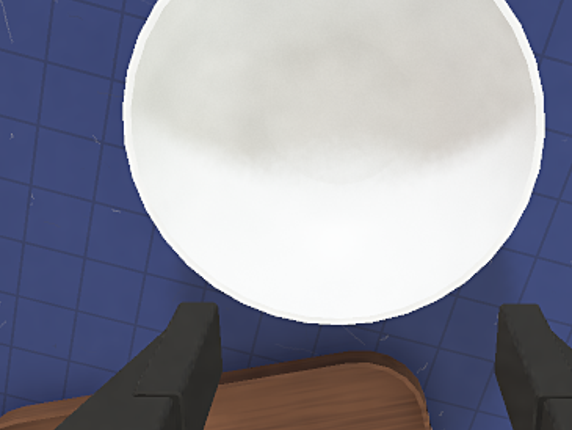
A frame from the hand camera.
**Question:** distance the bowl @ (334,118) and the spot at pixel (13,113)
**Answer:** About 14.5cm

**Question:** camera to the spot at pixel (401,120) distance pls
**Answer:** About 29.0cm

**Question:** How far does the bowl @ (334,118) lie from the point of view of this shot?
**Answer:** About 29.4cm

**Question:** In this picture, how far from the camera is the spot at pixel (38,389)?
**Answer:** About 36.9cm

